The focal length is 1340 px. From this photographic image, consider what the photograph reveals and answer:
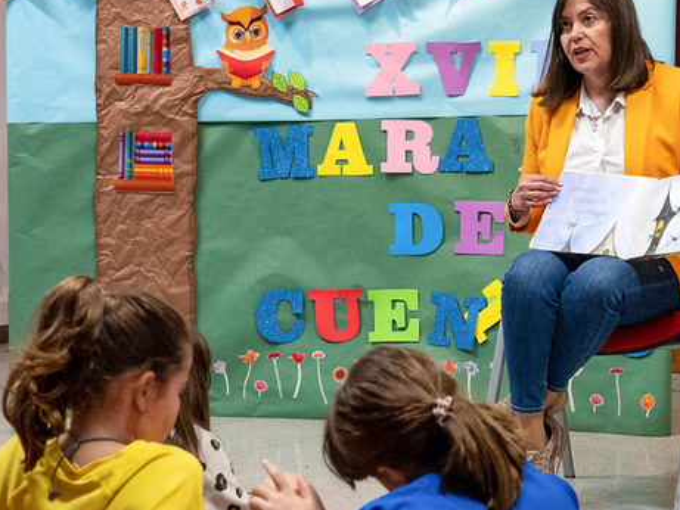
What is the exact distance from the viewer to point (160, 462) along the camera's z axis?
1.29m

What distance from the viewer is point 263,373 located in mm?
3413

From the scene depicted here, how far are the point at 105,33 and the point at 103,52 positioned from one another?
49mm

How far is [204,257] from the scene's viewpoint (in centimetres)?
342

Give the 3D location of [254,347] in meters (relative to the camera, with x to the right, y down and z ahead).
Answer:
(-0.22, 0.23, 3.42)

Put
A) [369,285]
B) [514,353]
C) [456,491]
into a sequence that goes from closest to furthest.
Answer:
[456,491], [514,353], [369,285]

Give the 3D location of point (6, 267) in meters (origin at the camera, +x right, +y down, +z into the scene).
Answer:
(-1.25, 0.05, 5.05)

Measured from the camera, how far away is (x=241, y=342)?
3.43m

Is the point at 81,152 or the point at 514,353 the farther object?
the point at 81,152

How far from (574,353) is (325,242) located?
3.49 ft

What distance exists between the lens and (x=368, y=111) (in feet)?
10.9

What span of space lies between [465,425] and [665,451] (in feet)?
6.81

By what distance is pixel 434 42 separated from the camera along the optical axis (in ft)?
10.7

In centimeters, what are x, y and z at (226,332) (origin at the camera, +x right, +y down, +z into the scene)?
(-29, 20, 343)

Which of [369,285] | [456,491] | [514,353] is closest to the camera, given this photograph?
[456,491]

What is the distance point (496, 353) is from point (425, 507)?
1561 millimetres

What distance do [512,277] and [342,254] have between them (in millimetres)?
962

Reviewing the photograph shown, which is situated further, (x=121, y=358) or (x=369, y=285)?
(x=369, y=285)

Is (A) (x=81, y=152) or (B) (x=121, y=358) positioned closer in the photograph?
(B) (x=121, y=358)

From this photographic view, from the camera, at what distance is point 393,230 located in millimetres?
3325

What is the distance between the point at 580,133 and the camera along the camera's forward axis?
2703mm

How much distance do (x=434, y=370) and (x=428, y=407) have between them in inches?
1.9

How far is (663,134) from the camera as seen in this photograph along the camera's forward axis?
2616 millimetres
